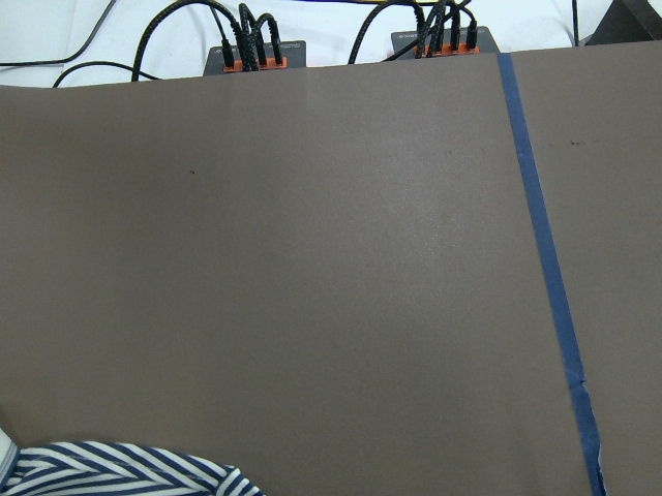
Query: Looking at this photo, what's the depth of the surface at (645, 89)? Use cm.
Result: 32.5 centimetres
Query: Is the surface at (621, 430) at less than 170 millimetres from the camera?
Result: no
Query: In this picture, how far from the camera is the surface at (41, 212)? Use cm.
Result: 30.6 centimetres
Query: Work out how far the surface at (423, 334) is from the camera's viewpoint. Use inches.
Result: 10.6 inches
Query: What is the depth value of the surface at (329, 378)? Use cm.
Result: 26.2 centimetres
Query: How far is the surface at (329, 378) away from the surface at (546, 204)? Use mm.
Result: 170 millimetres
